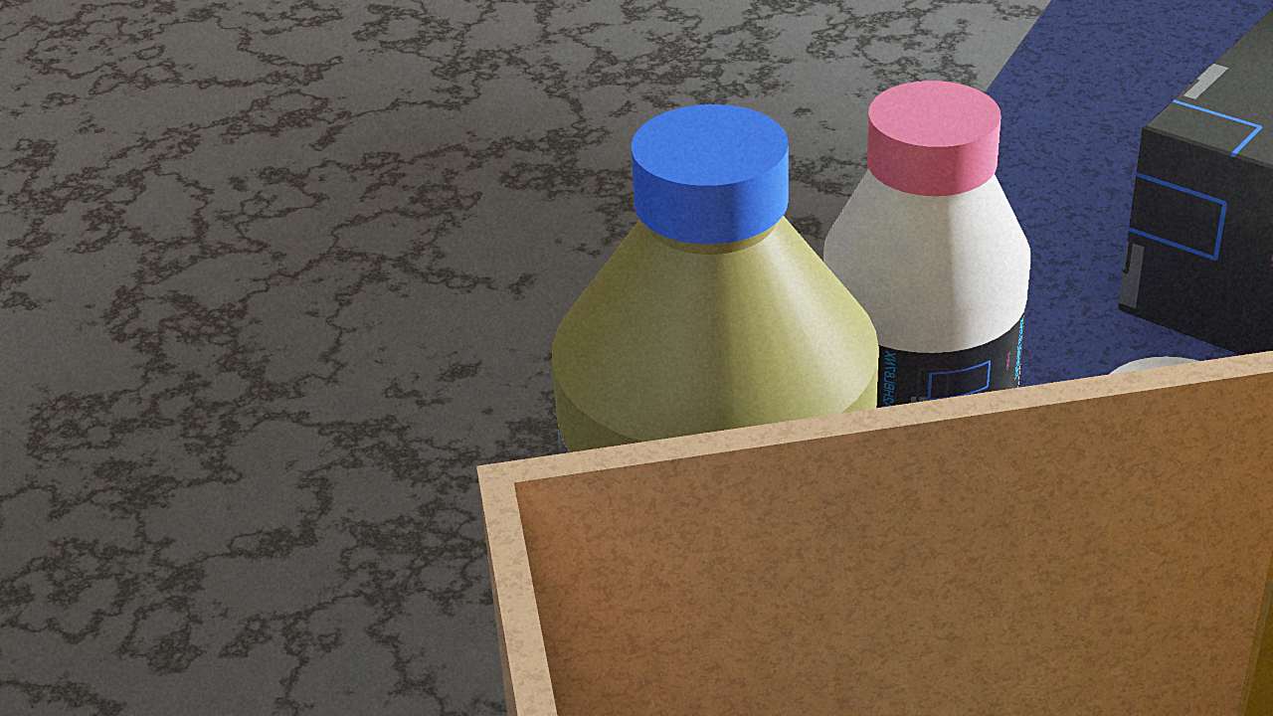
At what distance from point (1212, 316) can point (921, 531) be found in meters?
0.22

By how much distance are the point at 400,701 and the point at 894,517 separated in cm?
104.6

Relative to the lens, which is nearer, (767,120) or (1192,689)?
(767,120)

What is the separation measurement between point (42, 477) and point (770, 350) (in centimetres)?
132.7

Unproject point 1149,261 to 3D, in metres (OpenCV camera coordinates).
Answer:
(0.152, -0.029, 0.565)

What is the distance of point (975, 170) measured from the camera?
0.43m

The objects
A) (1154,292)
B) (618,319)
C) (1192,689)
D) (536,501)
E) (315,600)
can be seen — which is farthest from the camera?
(315,600)

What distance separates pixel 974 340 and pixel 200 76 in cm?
179.9

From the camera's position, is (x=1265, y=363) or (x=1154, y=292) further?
(x=1154, y=292)

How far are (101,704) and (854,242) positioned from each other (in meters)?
1.06

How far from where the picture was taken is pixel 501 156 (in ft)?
6.44

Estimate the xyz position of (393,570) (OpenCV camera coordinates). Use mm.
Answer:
(-188, 164, 1478)

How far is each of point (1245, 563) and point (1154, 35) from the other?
1.218 feet

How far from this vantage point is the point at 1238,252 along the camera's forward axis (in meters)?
0.54

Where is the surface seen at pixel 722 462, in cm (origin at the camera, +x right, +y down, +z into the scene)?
(1.6, 1.9, 35.3)

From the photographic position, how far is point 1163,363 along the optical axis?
0.52 meters

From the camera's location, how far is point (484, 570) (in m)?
1.47

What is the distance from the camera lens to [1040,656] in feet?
1.31

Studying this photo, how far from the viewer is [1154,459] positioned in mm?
372

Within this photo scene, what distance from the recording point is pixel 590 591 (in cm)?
36.7

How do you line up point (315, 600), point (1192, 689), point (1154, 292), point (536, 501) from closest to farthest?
point (536, 501)
point (1192, 689)
point (1154, 292)
point (315, 600)

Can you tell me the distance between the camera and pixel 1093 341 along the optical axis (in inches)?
22.47

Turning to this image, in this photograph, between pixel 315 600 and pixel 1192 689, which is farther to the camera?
pixel 315 600
